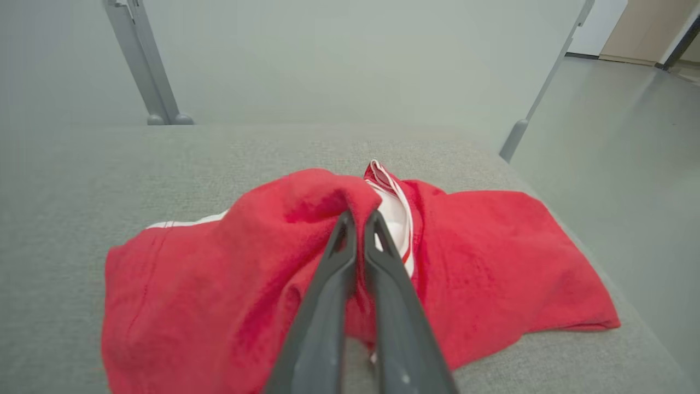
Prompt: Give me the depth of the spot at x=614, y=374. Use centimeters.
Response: It's roughly 19.1 centimeters from the lens.

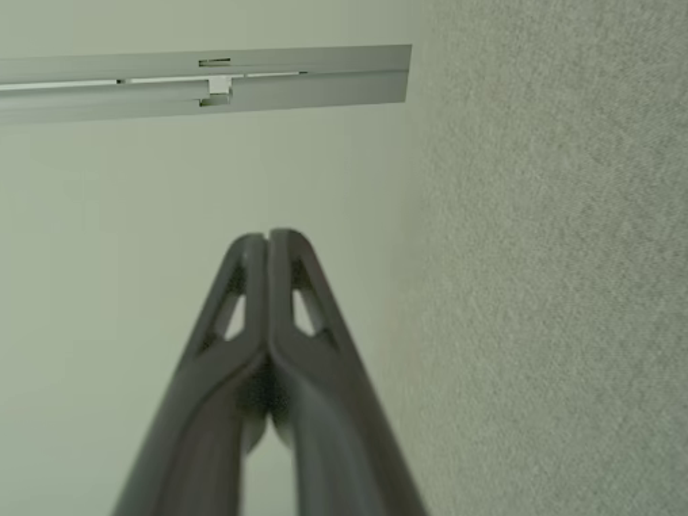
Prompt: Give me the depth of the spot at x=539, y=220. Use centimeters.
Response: It's roughly 25.9 centimeters from the lens.

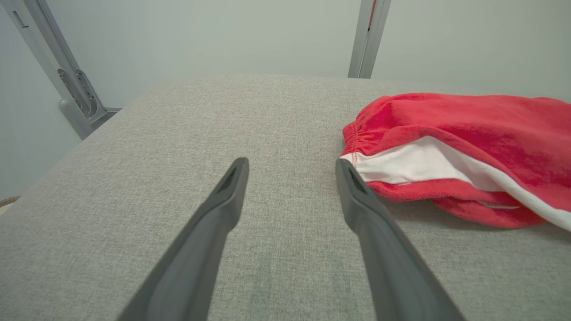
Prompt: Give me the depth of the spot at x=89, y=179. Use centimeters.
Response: It's roughly 20.5 centimeters from the lens.

